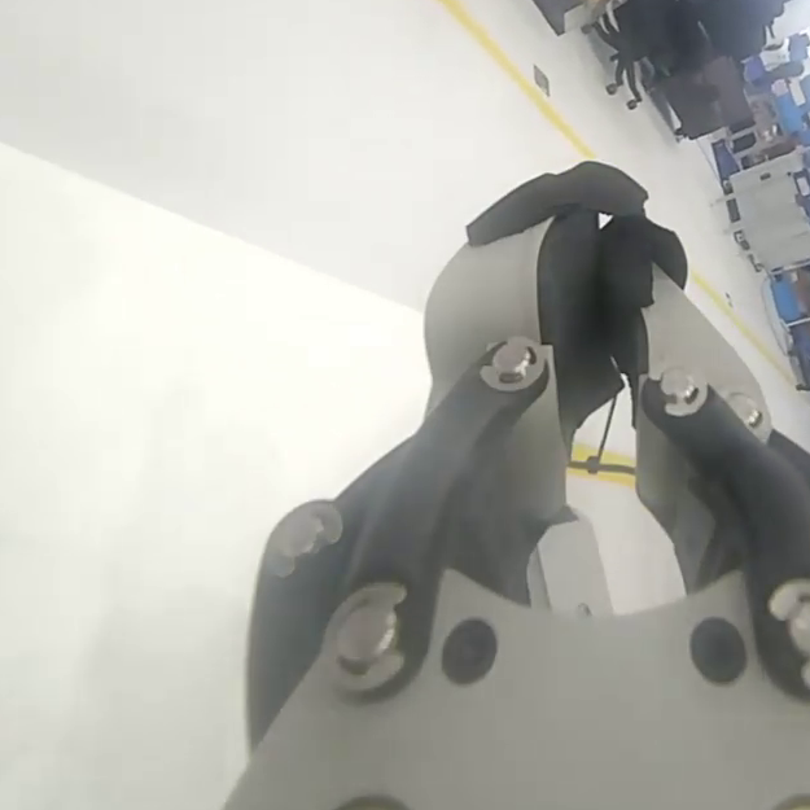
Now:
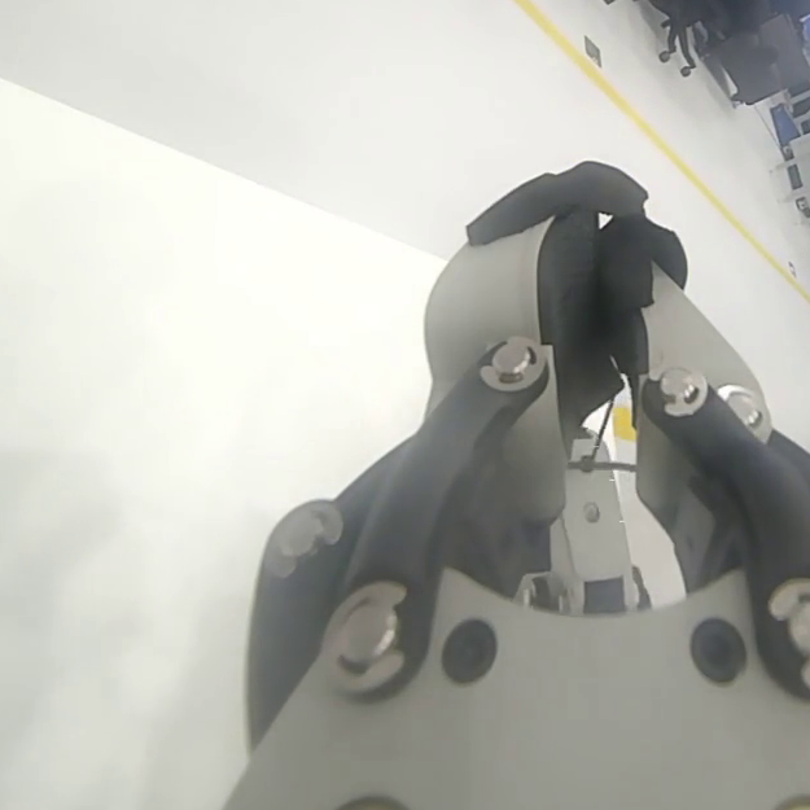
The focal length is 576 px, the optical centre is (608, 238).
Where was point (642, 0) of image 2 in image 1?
[592, 33]
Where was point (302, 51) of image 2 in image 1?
[241, 67]
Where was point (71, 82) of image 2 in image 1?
out of view
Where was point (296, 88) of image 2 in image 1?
[232, 105]
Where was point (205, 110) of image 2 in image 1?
[131, 125]
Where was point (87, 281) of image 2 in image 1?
[16, 330]
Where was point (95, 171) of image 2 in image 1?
[31, 215]
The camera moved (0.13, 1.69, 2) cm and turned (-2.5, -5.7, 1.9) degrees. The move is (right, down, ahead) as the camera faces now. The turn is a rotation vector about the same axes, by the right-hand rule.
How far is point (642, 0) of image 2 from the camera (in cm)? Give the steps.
Same point in image 1: (592, 33)
Lens distortion: small
With the camera's turn undone = (592, 33) rotated by (2.5, 5.7, -1.9) degrees = (642, 4)
Parallax in y = 4 - 0 = 4 px, too small to triangulate
Estimated depth ≈ 354.6 cm
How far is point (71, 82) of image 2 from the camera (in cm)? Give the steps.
Same point in image 1: out of view, so can't triangulate
Estimated depth ≈ 86.5 cm
